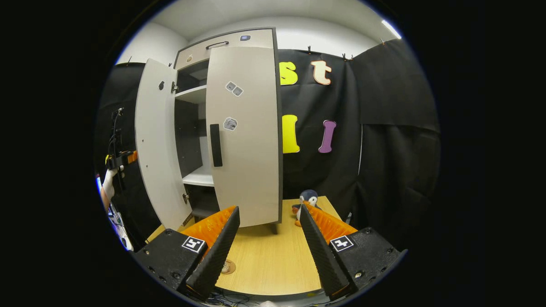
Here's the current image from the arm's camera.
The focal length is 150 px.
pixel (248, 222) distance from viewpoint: 0.525 m.
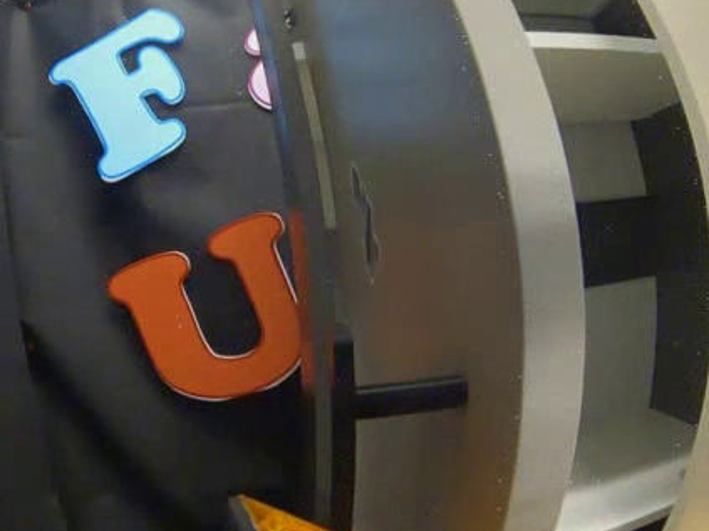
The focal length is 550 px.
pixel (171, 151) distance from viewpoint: 0.901 m.
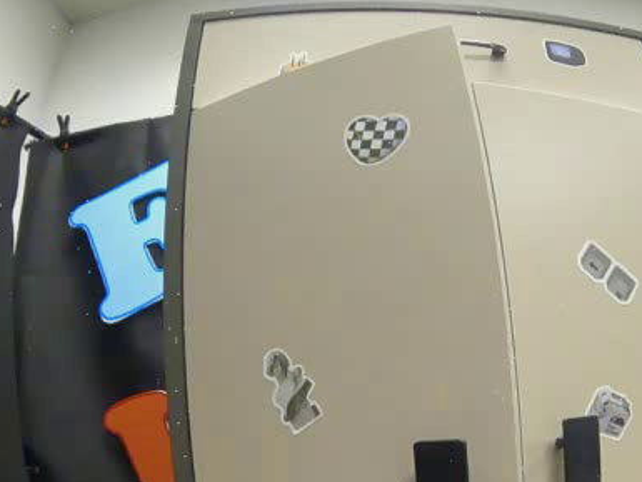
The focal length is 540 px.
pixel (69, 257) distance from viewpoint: 1.058 m.
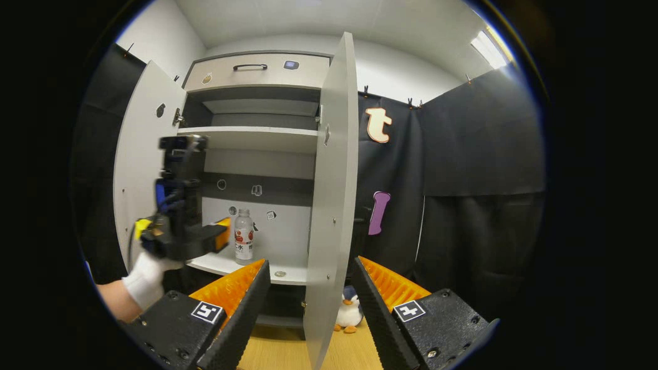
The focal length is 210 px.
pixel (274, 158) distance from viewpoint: 0.698 m.
